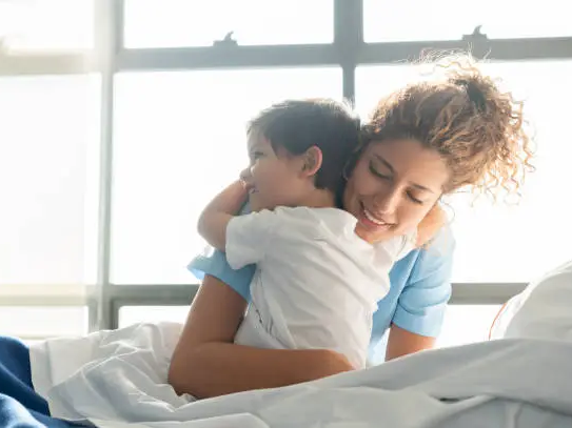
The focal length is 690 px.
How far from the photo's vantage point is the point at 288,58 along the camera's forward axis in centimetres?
257

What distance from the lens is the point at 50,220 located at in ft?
8.07

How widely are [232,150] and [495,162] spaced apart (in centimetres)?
138

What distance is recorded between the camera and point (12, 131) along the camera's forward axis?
2.41 m

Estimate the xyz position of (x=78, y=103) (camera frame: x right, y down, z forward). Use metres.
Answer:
(-0.76, -0.40, 2.52)

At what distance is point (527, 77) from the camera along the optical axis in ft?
8.22

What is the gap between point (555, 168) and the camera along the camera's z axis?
2.48 m

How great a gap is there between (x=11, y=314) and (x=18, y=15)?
1075mm

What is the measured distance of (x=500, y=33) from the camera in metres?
2.53

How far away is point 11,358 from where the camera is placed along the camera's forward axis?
131 centimetres

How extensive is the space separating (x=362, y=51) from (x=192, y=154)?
2.50ft

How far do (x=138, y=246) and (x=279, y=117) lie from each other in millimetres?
1478

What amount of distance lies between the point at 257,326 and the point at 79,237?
4.71 feet

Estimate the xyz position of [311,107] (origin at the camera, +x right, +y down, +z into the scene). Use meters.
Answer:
(0.05, -0.21, 1.37)

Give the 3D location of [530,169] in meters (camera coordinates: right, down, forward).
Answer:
(0.58, -0.10, 1.61)

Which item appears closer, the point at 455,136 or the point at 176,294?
the point at 455,136

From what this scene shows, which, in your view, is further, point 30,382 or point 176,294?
point 176,294

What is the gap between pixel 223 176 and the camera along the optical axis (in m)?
2.65

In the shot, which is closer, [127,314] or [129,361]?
[129,361]

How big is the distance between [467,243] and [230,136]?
3.22 ft

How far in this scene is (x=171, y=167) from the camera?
2685 millimetres
